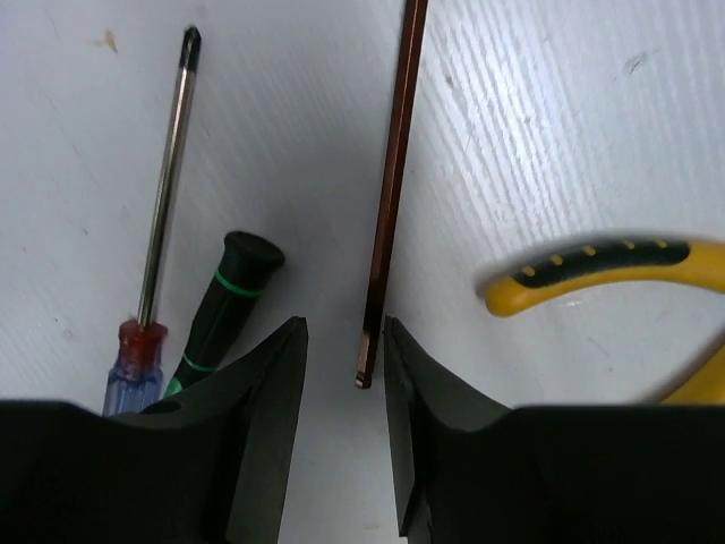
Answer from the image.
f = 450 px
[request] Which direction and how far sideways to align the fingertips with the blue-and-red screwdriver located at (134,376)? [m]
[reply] That's 0.075 m left.
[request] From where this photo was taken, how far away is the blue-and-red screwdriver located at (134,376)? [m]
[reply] Maybe 0.157 m.
